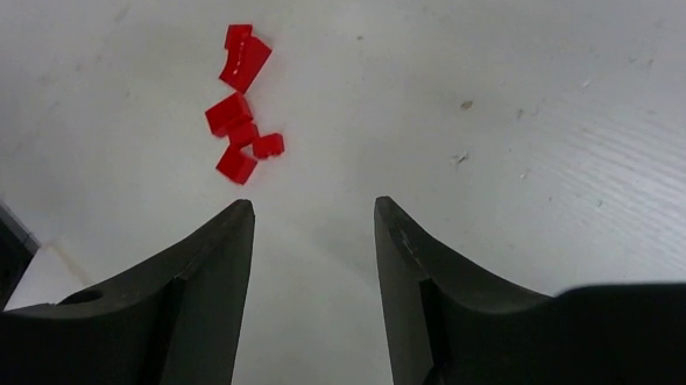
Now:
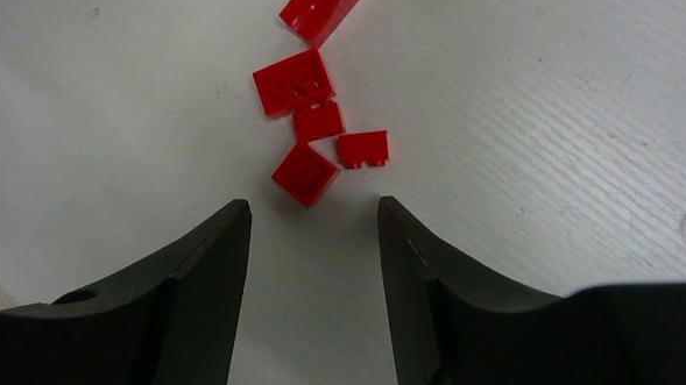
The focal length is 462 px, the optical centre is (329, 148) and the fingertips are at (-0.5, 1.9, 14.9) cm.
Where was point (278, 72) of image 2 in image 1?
[218, 109]
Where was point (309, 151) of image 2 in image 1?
[239, 152]
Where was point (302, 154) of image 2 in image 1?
[234, 154]
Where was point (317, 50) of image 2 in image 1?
[242, 94]
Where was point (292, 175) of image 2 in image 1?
[229, 166]
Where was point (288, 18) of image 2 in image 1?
[224, 78]
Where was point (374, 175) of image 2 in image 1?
[277, 161]
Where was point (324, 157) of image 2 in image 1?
[248, 154]
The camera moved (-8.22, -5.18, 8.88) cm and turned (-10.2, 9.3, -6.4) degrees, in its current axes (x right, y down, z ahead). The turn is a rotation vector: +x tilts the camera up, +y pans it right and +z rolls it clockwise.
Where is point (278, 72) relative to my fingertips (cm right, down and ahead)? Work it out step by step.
Same point in image 1: (218, 109)
Lens distortion: small
With the camera's turn undone = (218, 109) rotated by (10.2, -9.3, 6.4) degrees = (140, 1)
Parallax in x = 140 - 278 = -138 px
Pixels from centre = 140 - 329 = -189 px
Depth = (focal length * move right - pixels from centre * move ahead) / parallax = (462 * (-8.22) - (-189) * 8.88) / (-138) = (-3797.64 - (-1678.32)) / (-138) = -2119.32 / (-138) = 15.4 cm
Right of the camera = (x - centre x) * depth / focal length = (278 - 329) * 15.4 / 462 = -1.7 cm
Down from the camera = (y - centre y) * depth / focal length = (72 - 148) * 15.4 / 462 = -2.5 cm
From the fingertips = (right, down, depth) - fingertips = (-1.7, -2.5, 15.4) - (-0.5, 1.9, 14.9) = (-1.2, -4.4, 0.5) cm
Would the fingertips close on that exact spot? no
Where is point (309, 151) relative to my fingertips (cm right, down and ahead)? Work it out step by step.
Same point in image 1: (239, 152)
Lens distortion: small
With the camera's turn undone = (239, 152) rotated by (10.2, -9.3, 6.4) degrees = (160, 52)
Parallax in x = 160 - 309 = -149 px
Pixels from centre = 160 - 329 = -169 px
Depth = (focal length * move right - pixels from centre * move ahead) / parallax = (462 * (-8.22) - (-169) * 8.88) / (-149) = (-3797.64 - (-1500.72)) / (-149) = -2296.92 / (-149) = 15.4 cm
Right of the camera = (x - centre x) * depth / focal length = (309 - 329) * 15.4 / 462 = -0.7 cm
Down from the camera = (y - centre y) * depth / focal length = (151 - 148) * 15.4 / 462 = 0.1 cm
From the fingertips = (right, down, depth) - fingertips = (-0.7, 0.1, 15.4) - (-0.5, 1.9, 14.9) = (-0.2, -1.8, 0.5) cm
Would the fingertips close on that exact spot? no
